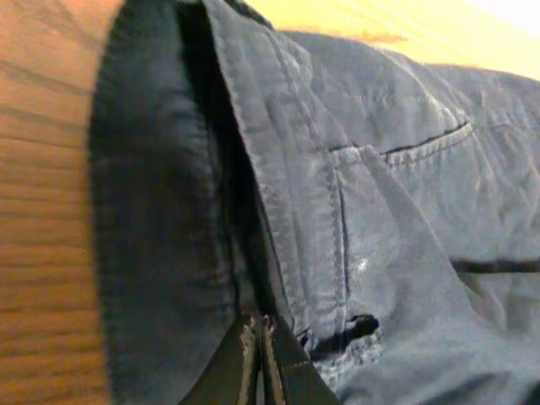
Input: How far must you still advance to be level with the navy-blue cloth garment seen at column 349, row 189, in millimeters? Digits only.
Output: 36
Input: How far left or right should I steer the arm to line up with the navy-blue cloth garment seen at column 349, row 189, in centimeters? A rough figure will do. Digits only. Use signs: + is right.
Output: 3
